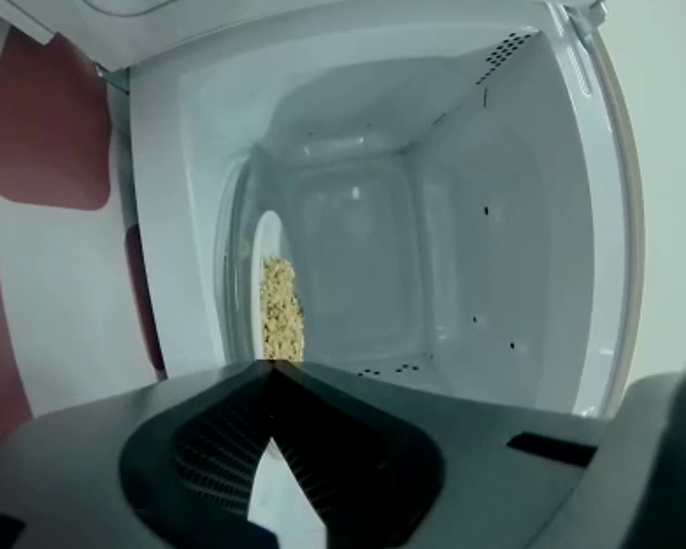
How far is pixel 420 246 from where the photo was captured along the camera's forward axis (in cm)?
34.3

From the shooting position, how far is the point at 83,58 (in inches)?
2.21

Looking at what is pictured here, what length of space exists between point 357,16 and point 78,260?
0.498ft

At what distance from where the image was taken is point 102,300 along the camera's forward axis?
0.08m

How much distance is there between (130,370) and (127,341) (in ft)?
0.05

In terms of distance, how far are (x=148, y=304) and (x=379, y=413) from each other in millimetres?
117

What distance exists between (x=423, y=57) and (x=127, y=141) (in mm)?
159

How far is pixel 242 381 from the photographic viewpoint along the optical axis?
0.293ft

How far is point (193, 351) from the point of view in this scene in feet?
0.36

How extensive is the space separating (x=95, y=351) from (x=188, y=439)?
61 mm

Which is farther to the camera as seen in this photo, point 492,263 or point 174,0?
point 492,263

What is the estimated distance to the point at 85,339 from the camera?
72mm

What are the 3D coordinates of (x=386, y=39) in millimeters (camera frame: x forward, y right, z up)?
(90, 26, 98)

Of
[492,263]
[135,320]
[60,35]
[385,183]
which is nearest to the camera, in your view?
[60,35]

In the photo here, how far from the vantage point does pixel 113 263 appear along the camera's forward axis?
91 mm

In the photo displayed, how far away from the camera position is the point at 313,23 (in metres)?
0.08

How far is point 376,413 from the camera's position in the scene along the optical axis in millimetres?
75

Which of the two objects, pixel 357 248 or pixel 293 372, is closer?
pixel 293 372

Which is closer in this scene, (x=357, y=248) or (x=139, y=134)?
(x=139, y=134)

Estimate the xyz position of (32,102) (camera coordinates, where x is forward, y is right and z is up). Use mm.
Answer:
(40, -111, 61)

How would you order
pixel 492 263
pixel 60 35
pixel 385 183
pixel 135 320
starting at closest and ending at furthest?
1. pixel 60 35
2. pixel 135 320
3. pixel 492 263
4. pixel 385 183

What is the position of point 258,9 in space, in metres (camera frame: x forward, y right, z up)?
(0.062, -0.023, 0.093)

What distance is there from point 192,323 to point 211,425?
5.2cm
